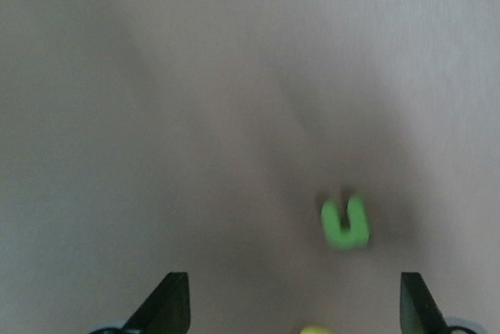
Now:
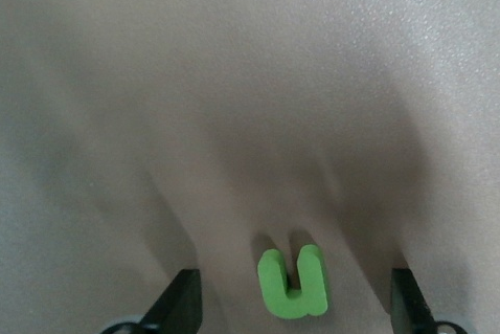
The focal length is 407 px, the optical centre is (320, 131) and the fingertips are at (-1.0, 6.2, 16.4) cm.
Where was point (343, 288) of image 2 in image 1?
[378, 227]
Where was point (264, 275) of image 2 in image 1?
[325, 219]
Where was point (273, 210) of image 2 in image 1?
[329, 175]
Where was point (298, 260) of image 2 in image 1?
[347, 206]
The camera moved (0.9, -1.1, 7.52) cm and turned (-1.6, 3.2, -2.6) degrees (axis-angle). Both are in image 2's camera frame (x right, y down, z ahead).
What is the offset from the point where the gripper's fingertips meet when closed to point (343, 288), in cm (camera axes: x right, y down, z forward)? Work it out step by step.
In image 1: (378, 227)
Lens distortion: small
Without the rotation = (378, 227) rotated by (1.6, -3.2, 2.6) degrees = (351, 217)
Shift in y = 217 − 288 = -71 px
Pixels from centre = 217 − 131 = 86 px
Depth = (focal length × move down − pixels from centre × move ahead) / shift = (407 × (-1.1) − 86 × 7.52) / (-71) = (-447.7 − 646.72) / (-71) = -1094.42 / (-71) = 15.4 cm
Right of the camera = (x − centre x) × depth / focal length = (343 − 320) × 15.4 / 407 = 0.9 cm
Down from the camera = (y − centre y) × depth / focal length = (288 − 131) × 15.4 / 407 = 5.9 cm
From the fingertips = (right, down, depth) − fingertips = (0.9, 5.9, 15.4) − (-1.0, 6.2, 16.4) = (1.9, -0.3, -1.0) cm
Between the fingers? yes
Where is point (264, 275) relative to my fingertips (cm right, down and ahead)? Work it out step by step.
In image 1: (325, 219)
Lens distortion: small
Without the rotation = (325, 219) rotated by (1.6, -3.2, 2.6) degrees = (299, 207)
Shift in y = 207 − 275 = -68 px
Pixels from centre = 207 − 131 = 76 px
Depth = (focal length × move down − pixels from centre × move ahead) / shift = (407 × (-1.1) − 76 × 7.52) / (-68) = (-447.7 − 571.52) / (-68) = -1019.22 / (-68) = 15.0 cm
Right of the camera = (x − centre x) × depth / focal length = (264 − 320) × 15.0 / 407 = -2.1 cm
Down from the camera = (y − centre y) × depth / focal length = (275 − 131) × 15.0 / 407 = 5.3 cm
From the fingertips = (right, down, depth) − fingertips = (-2.1, 5.3, 15.0) − (-1.0, 6.2, 16.4) = (-1.1, -0.9, -1.4) cm
Between the fingers? maybe
